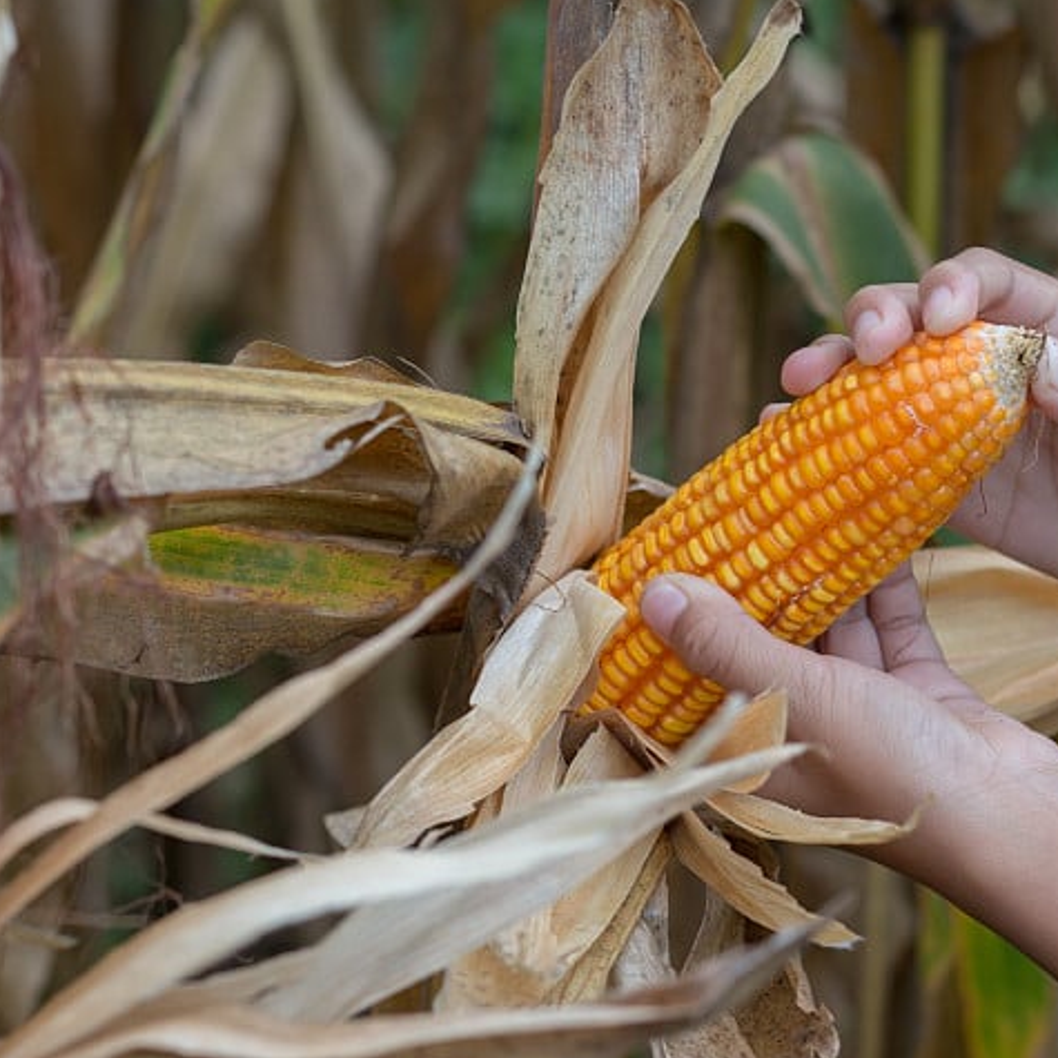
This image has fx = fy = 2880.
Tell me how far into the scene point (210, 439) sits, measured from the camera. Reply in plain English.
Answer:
The camera is 69.7 cm from point (210, 439).
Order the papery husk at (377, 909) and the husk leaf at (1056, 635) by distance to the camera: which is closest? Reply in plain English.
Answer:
The papery husk, it seems.
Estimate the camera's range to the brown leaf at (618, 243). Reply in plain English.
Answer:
Its depth is about 73.9 cm.
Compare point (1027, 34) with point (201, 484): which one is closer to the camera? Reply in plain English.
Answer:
Point (201, 484).
